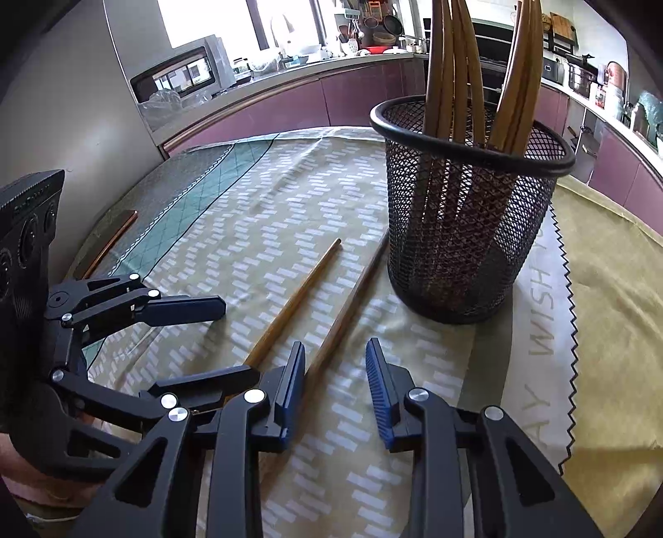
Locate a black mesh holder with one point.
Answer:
(468, 232)

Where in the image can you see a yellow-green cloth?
(614, 264)

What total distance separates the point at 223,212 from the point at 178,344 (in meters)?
0.144

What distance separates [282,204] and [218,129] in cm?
59.4

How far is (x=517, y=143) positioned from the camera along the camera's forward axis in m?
0.081

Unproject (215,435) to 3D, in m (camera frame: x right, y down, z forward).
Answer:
(-0.036, 0.046, 0.063)

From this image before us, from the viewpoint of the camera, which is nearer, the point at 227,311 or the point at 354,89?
the point at 227,311

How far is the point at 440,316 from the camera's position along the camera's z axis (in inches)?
4.98

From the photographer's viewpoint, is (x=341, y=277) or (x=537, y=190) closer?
(x=537, y=190)

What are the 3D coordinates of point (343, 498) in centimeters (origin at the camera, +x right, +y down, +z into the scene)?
(0.5, 9.5, 8.5)

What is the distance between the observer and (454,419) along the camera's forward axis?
67 millimetres

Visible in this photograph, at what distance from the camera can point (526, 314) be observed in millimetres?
118

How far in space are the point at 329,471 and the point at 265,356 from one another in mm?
71

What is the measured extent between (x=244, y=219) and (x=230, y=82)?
0.852 m

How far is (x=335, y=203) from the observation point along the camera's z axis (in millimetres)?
208

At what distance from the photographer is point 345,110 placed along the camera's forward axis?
104.3 centimetres

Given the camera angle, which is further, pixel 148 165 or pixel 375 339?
pixel 148 165

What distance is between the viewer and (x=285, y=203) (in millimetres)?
221

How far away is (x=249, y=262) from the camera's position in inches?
7.25
